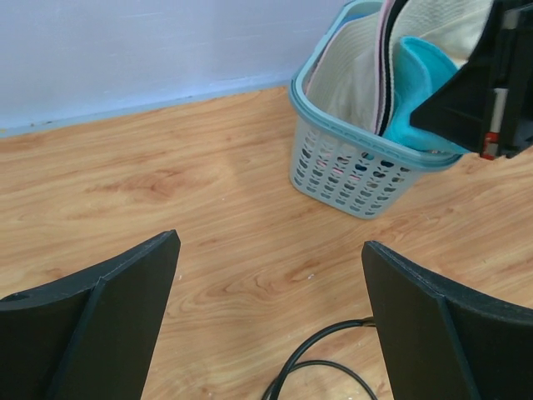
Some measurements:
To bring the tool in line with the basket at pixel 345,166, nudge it right.
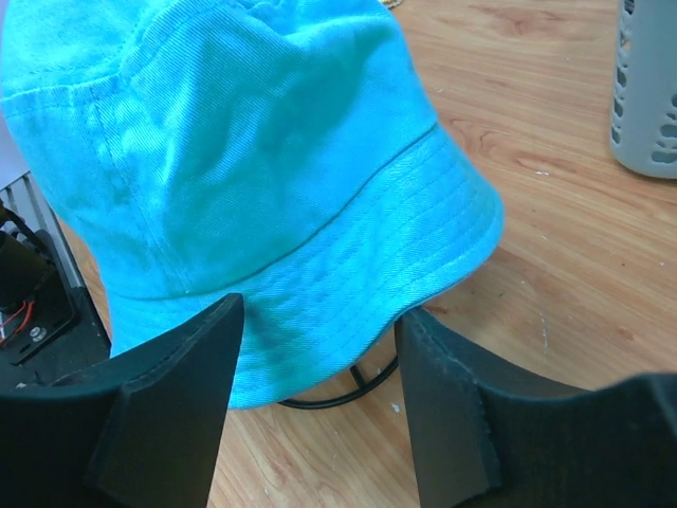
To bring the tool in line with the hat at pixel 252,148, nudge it left.
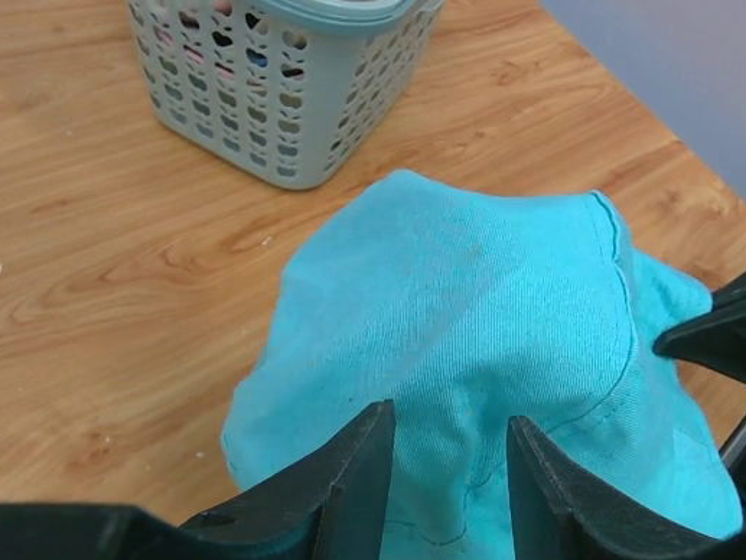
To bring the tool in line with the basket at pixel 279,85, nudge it left.
